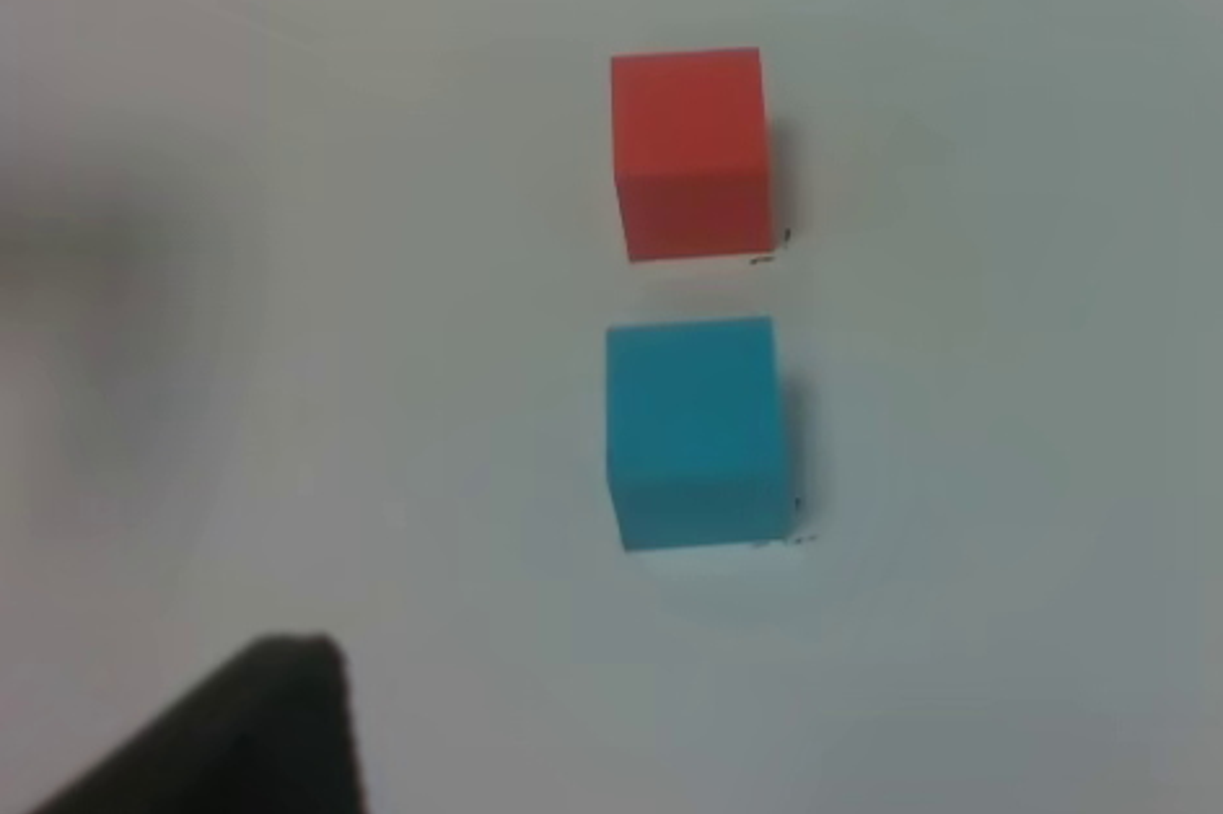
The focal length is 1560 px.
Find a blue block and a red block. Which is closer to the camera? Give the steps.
Blue block: pixel (698, 434), depth: about 35.7 cm
Red block: pixel (693, 146), depth: about 40.3 cm
Depths: 35.7 < 40.3
Answer: blue block
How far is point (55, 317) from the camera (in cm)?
42.2
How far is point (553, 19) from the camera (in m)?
0.482
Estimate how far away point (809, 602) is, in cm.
37.6
